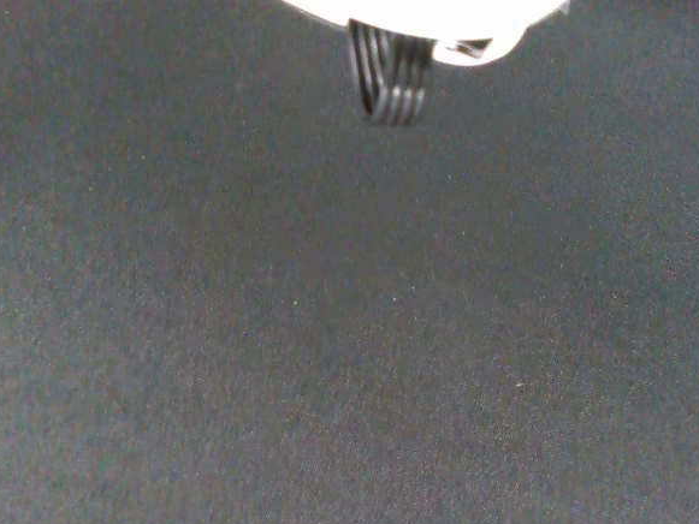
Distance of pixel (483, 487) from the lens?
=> 215 mm.
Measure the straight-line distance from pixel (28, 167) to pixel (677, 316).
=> 198 mm.
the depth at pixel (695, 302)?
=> 210 mm.
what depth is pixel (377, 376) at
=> 218 mm.
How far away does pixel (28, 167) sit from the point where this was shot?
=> 228 mm.
